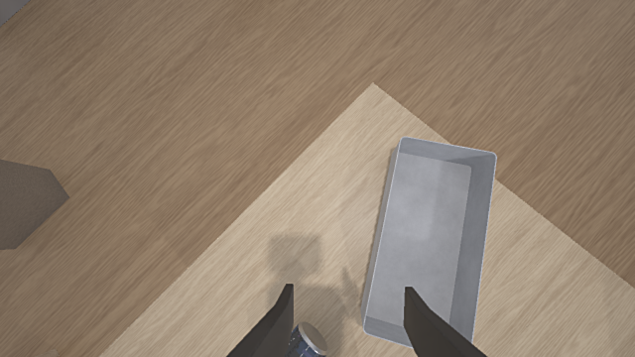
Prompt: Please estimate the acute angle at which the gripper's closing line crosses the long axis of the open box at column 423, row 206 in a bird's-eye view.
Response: 77 degrees

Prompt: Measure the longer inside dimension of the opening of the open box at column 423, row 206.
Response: 0.313 m

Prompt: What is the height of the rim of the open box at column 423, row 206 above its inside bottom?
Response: 0.083 m

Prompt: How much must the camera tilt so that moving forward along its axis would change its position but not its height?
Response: 77 degrees

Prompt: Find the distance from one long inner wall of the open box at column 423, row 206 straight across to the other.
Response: 0.148 m

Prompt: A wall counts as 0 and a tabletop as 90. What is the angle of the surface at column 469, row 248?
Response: 0 degrees

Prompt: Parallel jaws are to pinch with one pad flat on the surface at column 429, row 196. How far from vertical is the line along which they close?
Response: 0 degrees

